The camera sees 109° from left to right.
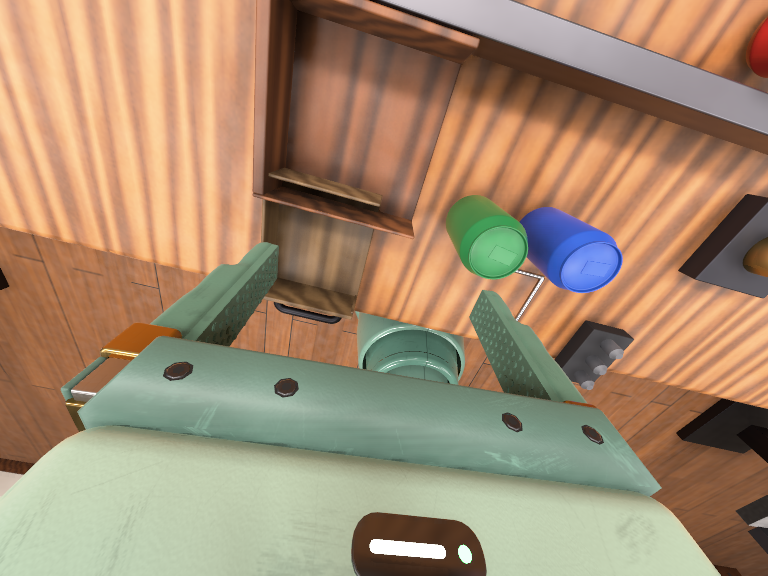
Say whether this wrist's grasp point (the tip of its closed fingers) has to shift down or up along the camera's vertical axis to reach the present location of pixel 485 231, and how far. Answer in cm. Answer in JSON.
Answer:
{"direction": "up", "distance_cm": 4.9}

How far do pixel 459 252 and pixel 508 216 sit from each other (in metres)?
0.055

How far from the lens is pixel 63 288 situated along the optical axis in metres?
1.369

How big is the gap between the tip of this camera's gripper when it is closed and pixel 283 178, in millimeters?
214

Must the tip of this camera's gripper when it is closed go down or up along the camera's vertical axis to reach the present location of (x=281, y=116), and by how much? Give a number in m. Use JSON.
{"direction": "up", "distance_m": 0.179}

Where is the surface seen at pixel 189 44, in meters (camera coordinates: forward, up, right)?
(0.290, 0.255, -0.204)

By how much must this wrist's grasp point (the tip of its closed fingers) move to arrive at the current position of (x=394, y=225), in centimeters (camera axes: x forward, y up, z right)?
(17.5, 7.2, 1.4)

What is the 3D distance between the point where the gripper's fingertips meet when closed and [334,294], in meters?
0.271

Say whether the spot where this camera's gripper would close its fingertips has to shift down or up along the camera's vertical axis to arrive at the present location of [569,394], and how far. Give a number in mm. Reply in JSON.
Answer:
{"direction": "down", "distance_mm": 39}

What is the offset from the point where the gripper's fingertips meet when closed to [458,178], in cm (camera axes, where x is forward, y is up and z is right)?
(19.2, 13.4, 9.4)

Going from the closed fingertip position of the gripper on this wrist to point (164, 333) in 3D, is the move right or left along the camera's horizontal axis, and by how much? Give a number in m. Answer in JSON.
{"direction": "left", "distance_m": 0.056}

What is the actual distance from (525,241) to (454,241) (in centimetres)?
7.3

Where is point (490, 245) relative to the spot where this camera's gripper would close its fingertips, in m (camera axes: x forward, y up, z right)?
(0.110, 0.038, 0.103)

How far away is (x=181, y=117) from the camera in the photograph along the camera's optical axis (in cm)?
32.4

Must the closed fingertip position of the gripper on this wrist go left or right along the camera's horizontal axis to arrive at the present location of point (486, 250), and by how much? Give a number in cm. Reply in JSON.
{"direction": "right", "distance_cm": 10.0}

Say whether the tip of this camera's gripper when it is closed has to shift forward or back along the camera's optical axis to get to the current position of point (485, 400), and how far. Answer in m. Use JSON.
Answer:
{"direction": "back", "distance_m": 0.086}

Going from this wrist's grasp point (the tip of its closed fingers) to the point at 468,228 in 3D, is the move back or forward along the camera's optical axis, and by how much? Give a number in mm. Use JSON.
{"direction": "forward", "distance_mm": 118}

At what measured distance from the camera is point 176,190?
14.40 inches

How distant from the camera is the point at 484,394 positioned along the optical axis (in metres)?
0.068

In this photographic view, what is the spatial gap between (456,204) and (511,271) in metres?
0.115
